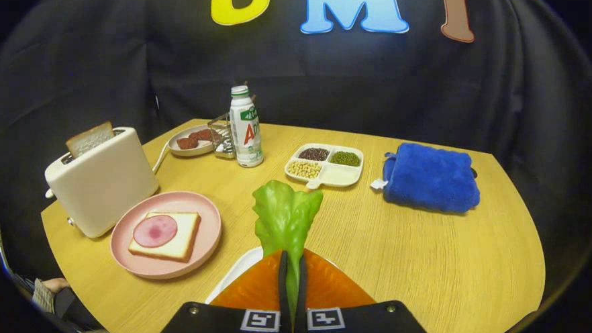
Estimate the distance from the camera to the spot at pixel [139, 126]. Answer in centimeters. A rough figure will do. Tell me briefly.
Looks like 97 cm.
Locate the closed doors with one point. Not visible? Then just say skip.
skip
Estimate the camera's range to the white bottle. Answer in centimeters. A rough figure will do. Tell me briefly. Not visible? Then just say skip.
Close to 46 cm.
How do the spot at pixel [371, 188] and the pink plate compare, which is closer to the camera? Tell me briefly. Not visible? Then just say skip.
I'd say the pink plate.
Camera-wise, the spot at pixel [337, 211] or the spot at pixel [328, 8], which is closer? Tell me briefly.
The spot at pixel [337, 211] is closer.
